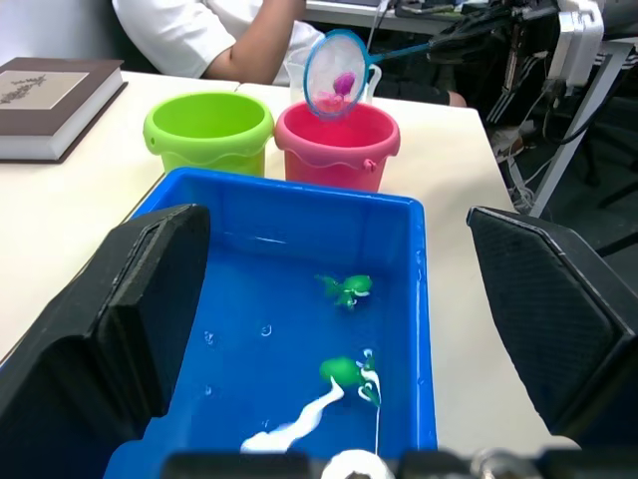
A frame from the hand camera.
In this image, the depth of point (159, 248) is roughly 67 millimetres.
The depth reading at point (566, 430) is 67 millimetres.
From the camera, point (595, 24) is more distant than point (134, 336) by 221 millimetres.
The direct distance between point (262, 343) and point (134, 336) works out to 220 millimetres.
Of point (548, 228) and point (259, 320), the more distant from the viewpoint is point (259, 320).
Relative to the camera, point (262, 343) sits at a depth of 272 millimetres.
